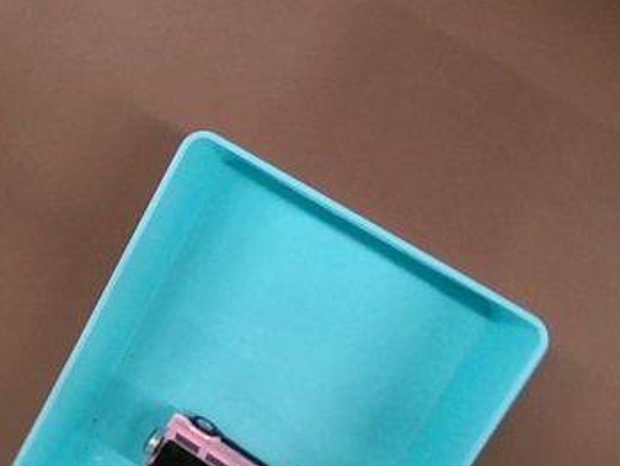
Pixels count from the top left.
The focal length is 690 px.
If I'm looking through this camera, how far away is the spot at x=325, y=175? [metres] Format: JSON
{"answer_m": 0.499}
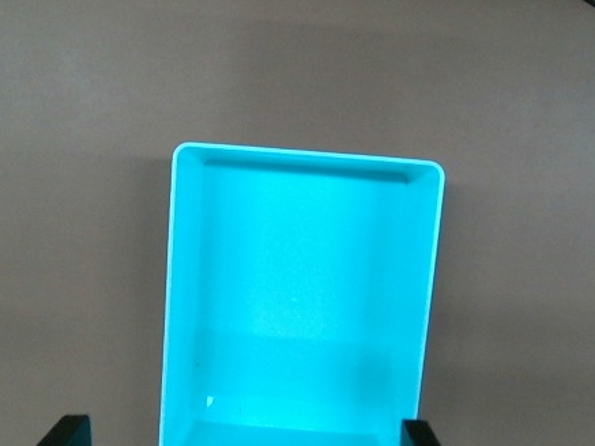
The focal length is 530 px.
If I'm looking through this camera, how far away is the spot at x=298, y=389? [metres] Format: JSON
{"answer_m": 0.591}
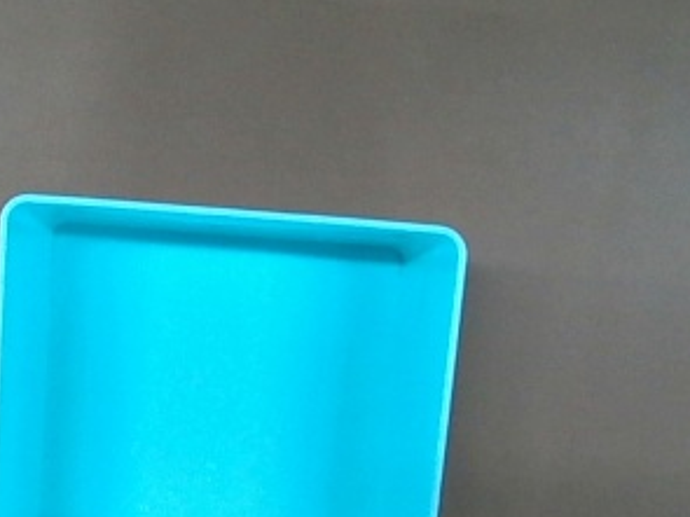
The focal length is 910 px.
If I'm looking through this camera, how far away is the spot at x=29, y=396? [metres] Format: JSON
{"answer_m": 0.512}
